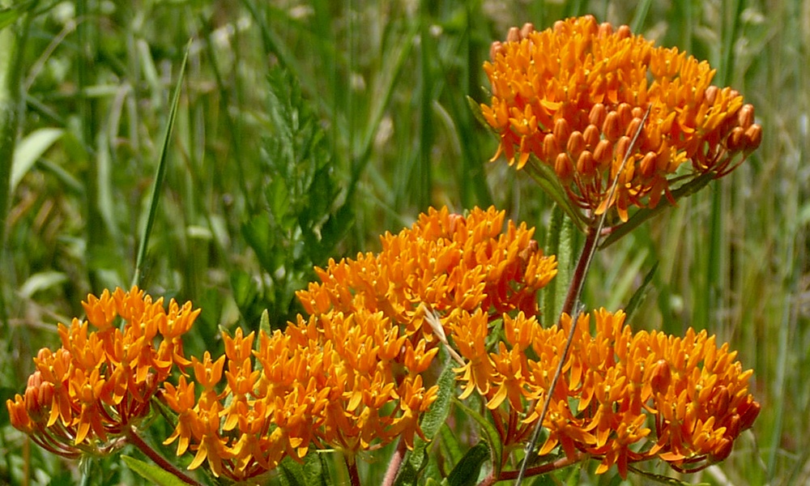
Of the shaded leaf seen at x=487, y=434 and the reddish stem seen at x=581, y=271, the camera is farther from the reddish stem.
Of the green leaf seen at x=161, y=169 and point x=363, y=373, the camera is farther from the green leaf seen at x=161, y=169.
The z-distance from the camera to point x=492, y=263 is 45.5 centimetres.
From where the picture was taken, point x=506, y=255 is about 45.8 centimetres away.
The real-world distance between the shaded leaf seen at x=487, y=434 and the reddish stem seen at x=581, y=271 is approximately 8.6 centimetres.
The distance between the camera and point x=341, y=299 comes out to 44.8 centimetres.
Point x=492, y=263 and the green leaf seen at x=161, y=169 are 10.6 centimetres apart.
Point x=341, y=299 lies at a distance from point x=363, y=373 of about 3.7 centimetres.
